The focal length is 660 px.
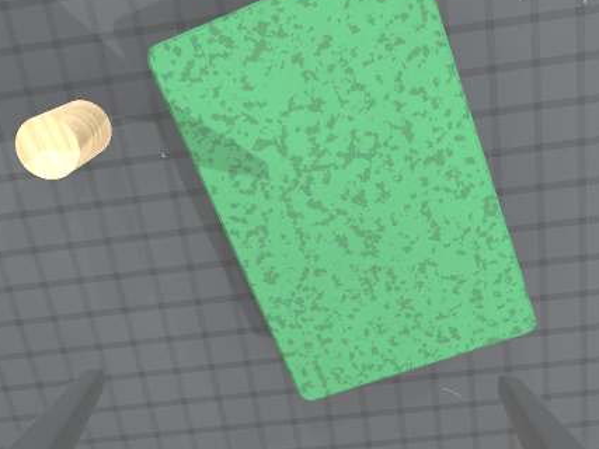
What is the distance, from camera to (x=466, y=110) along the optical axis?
0.173 meters

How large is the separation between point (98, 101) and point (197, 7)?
1.73 inches

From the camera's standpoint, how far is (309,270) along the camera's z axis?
0.190 metres

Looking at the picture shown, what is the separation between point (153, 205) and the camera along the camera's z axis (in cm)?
22.4

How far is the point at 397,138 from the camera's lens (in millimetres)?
176

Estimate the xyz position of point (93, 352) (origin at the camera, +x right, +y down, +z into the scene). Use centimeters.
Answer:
(-7.6, 4.7, 24.4)

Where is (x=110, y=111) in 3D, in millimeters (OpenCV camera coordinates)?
(-61, -36, 214)

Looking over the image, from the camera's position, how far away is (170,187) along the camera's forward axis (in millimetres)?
222

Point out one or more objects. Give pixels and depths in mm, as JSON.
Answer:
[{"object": "sponge", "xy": [348, 173], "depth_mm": 180}, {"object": "cylinder", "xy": [62, 139], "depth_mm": 188}]

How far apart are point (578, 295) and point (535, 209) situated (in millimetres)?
36

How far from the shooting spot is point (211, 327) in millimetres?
238

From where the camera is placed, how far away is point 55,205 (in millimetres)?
226

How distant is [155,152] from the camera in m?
0.218
